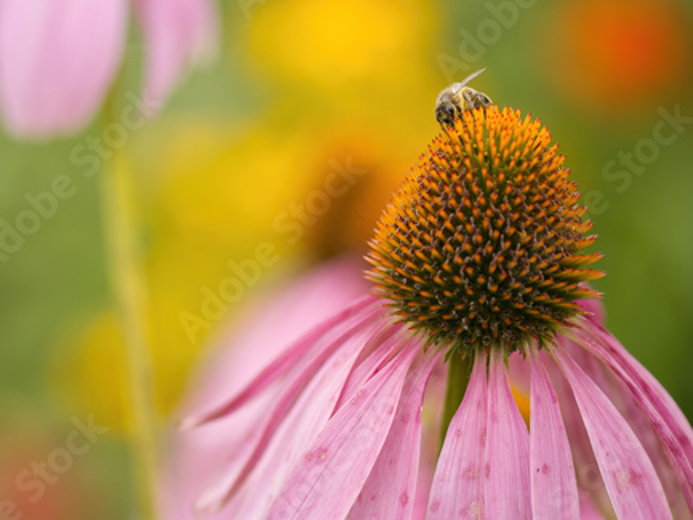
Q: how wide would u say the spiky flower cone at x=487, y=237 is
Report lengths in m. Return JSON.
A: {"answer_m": 0.033}
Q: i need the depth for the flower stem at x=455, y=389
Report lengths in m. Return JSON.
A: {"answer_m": 0.212}
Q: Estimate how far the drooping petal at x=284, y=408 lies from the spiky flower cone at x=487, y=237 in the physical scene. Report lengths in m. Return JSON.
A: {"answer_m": 0.037}
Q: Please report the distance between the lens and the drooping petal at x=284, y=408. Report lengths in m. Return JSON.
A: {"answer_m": 0.223}
